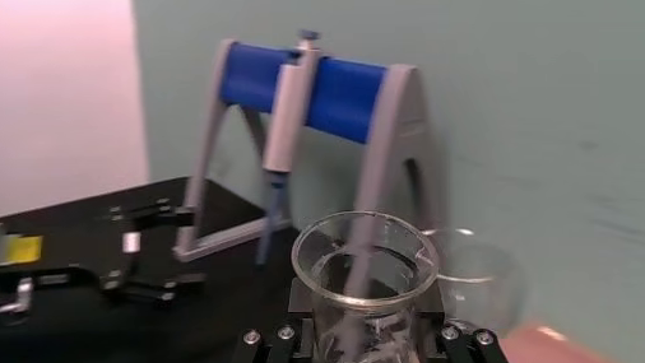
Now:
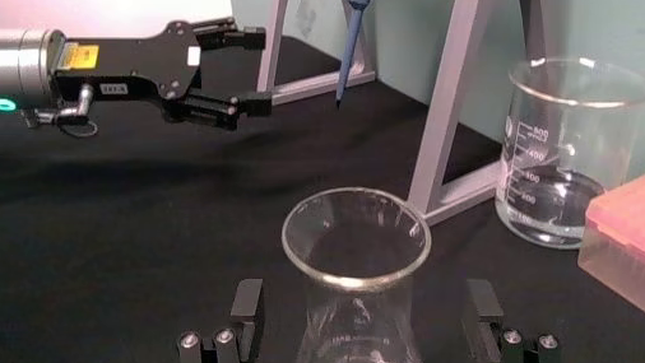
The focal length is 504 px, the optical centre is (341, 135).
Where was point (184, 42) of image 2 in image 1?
[121, 228]
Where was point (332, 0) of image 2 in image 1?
[248, 152]
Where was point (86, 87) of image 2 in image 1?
[25, 280]
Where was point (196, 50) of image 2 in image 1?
[134, 235]
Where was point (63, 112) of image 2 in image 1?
[2, 308]
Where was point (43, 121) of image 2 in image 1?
out of view
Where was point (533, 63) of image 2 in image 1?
[424, 233]
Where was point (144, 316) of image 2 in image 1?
out of view
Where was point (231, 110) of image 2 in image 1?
[168, 295]
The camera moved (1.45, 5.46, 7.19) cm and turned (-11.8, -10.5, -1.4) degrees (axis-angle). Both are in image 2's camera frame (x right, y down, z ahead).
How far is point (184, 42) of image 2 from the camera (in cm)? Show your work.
Match in image 1: (121, 228)
Lens distortion: small
With the camera's turn undone = (121, 228) rotated by (11.8, 10.5, 1.4) degrees = (226, 117)
Disparity in y = 117 - 42 = 75 px
Pixels from centre = 117 - 135 = -18 px
Depth = (focal length · move down - pixels from centre · move ahead) / disparity = (504 · 5.46 - (-18) · 7.19) / 75 = (2751.84 - (-129.42)) / 75 = 2881.26 / 75 = 38.4 cm
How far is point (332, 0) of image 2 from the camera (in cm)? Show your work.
Match in image 1: (248, 152)
Lens distortion: small
With the camera's turn undone = (248, 152) rotated by (11.8, 10.5, 1.4) degrees = (342, 46)
Disparity in y = 46 - 0 = 46 px
Pixels from centre = 46 - 135 = -89 px
Depth = (focal length · move down - pixels from centre · move ahead) / disparity = (504 · 5.46 - (-89) · 7.19) / 46 = (2751.84 - (-639.91)) / 46 = 3391.75 / 46 = 73.7 cm
